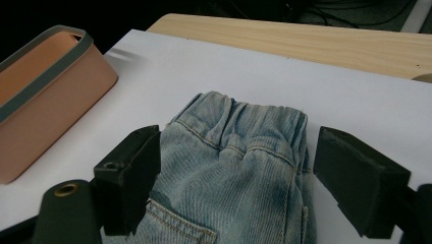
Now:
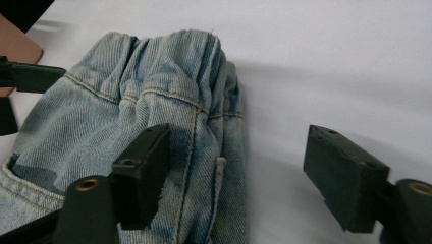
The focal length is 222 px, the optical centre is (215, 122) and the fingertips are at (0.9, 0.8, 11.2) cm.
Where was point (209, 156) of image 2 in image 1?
[298, 204]
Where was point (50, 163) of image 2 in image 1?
[162, 187]
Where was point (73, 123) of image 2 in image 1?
[180, 159]
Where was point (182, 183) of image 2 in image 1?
[283, 225]
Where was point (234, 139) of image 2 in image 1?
[307, 191]
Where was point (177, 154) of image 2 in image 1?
[277, 199]
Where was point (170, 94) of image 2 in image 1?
[277, 153]
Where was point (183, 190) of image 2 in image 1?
[284, 230]
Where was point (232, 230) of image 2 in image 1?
out of view
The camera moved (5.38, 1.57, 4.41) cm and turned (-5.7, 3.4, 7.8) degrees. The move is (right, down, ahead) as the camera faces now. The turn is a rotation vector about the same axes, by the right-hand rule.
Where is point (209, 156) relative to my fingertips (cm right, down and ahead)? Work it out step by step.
Match in image 1: (298, 204)
Lens distortion: small
Corrected for the turn = (298, 204) rotated by (5.7, -3.4, -7.8) degrees = (290, 168)
Disparity in x = 290 - 209 = 81 px
Pixels from centre = 290 - 215 = 75 px
Depth = (focal length · move right - pixels from centre · move ahead) / disparity = (222 · 5.38 - 75 · 4.41) / 81 = (1194.36 - 330.75) / 81 = 863.61 / 81 = 10.7 cm
Right of the camera = (x - centre x) · depth / focal length = (209 - 215) · 10.7 / 222 = -0.3 cm
Down from the camera = (y - centre y) · depth / focal length = (156 - 122) · 10.7 / 222 = 1.6 cm
From the fingertips = (right, down, depth) - fingertips = (-0.3, 1.6, 10.7) - (0.9, 0.8, 11.2) = (-1.2, 0.8, -0.5) cm
Between the fingers? yes
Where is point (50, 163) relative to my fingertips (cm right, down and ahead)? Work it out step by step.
Match in image 1: (162, 187)
Lens distortion: small
Corrected for the turn = (162, 187) rotated by (5.7, -3.4, -7.8) degrees = (157, 172)
Disparity in x = 157 - 50 = 107 px
Pixels from centre = 157 - 215 = -58 px
Depth = (focal length · move right - pixels from centre · move ahead) / disparity = (222 · 5.38 - (-58) · 4.41) / 107 = (1194.36 - (-255.78)) / 107 = 1450.14 / 107 = 13.6 cm
Right of the camera = (x - centre x) · depth / focal length = (50 - 215) · 13.6 / 222 = -10.1 cm
Down from the camera = (y - centre y) · depth / focal length = (163 - 122) · 13.6 / 222 = 2.5 cm
From the fingertips = (right, down, depth) - fingertips = (-10.1, 2.5, 13.6) - (0.9, 0.8, 11.2) = (-11.0, 1.7, 2.4) cm
Between the fingers? no
